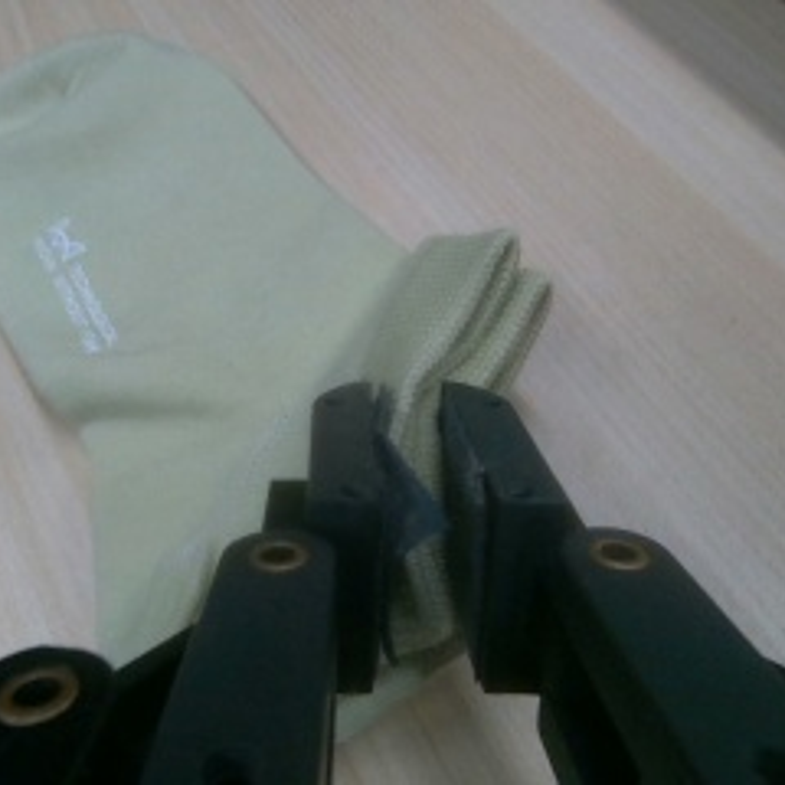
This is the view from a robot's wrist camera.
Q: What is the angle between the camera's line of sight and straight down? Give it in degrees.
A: 26
